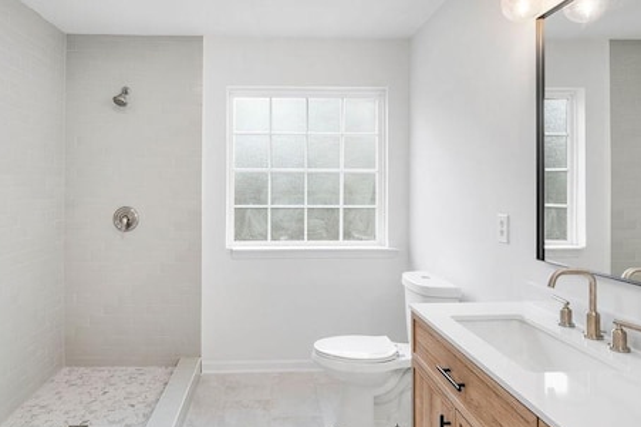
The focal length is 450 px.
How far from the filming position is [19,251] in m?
2.53

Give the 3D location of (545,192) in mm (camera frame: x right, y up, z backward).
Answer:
(824, 78, -1753)

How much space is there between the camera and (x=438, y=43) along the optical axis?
274 centimetres

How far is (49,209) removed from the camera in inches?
113

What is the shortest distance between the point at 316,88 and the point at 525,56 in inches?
65.5

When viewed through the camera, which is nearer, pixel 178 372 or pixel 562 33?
pixel 562 33

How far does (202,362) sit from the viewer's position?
10.6 ft

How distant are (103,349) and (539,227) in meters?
2.88

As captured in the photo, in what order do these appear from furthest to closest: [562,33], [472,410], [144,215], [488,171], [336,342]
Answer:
[144,215]
[336,342]
[488,171]
[562,33]
[472,410]

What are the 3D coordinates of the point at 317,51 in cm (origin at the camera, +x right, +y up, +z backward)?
(-3, 116, -323)

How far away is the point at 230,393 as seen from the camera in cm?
294

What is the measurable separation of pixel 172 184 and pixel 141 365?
1309 millimetres

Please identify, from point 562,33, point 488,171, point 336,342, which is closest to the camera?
point 562,33

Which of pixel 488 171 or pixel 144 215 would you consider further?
pixel 144 215

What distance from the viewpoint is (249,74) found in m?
3.18

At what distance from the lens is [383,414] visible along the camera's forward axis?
8.32ft

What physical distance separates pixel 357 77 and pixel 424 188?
95 centimetres

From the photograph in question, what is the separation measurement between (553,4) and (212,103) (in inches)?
86.0

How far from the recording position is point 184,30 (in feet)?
9.85

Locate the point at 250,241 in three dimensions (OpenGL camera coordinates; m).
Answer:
(-0.52, -0.20, -3.33)

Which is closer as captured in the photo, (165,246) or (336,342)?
(336,342)

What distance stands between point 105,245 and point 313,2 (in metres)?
2.14

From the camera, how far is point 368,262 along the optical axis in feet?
10.9
